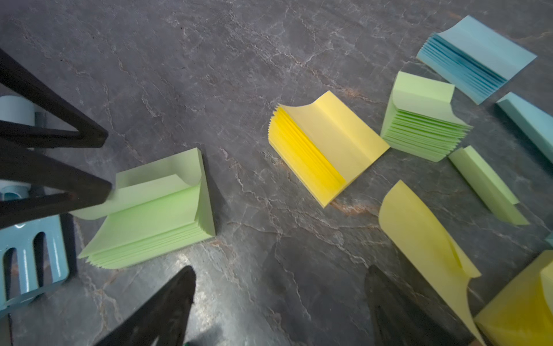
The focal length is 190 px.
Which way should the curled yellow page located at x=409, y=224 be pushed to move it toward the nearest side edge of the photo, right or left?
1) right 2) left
1

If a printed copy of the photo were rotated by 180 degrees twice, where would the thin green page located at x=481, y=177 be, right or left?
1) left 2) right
2

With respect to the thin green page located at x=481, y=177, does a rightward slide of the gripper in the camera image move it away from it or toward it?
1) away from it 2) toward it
2

